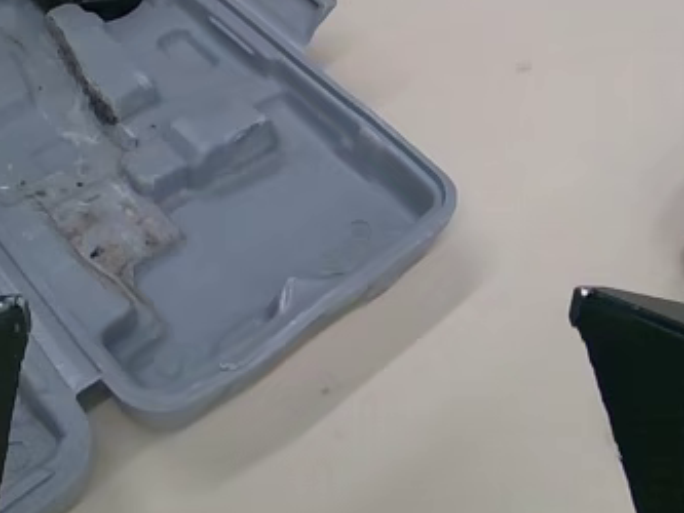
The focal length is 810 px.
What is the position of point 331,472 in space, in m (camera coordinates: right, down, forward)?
(-0.003, 0.056, 0.213)

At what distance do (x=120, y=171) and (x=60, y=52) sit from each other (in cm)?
6.2

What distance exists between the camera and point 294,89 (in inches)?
10.90

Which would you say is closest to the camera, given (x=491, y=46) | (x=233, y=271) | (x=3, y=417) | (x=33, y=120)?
(x=3, y=417)

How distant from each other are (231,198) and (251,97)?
0.043 m

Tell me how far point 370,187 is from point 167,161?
0.065 m

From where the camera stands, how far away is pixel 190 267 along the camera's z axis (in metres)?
0.236

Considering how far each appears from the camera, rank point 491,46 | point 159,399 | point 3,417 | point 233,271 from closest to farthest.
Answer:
1. point 3,417
2. point 159,399
3. point 233,271
4. point 491,46

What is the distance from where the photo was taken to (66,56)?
0.279 meters

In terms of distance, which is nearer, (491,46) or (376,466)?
(376,466)

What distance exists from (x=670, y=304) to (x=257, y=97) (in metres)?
0.201

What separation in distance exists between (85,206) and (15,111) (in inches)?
1.98

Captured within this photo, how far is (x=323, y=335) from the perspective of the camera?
23.7cm

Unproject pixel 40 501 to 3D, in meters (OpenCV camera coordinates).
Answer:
(-0.069, 0.057, 0.179)

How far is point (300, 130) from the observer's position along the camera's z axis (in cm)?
27.1

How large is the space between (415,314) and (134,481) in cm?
9.5

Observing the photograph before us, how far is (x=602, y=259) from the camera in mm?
270

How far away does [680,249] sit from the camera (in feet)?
0.911

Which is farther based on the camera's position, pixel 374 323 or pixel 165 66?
pixel 165 66

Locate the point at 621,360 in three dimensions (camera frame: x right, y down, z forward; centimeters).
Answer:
(3.1, 1.2, 9.6)

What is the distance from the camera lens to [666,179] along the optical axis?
11.62 inches

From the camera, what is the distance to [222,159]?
25.7cm
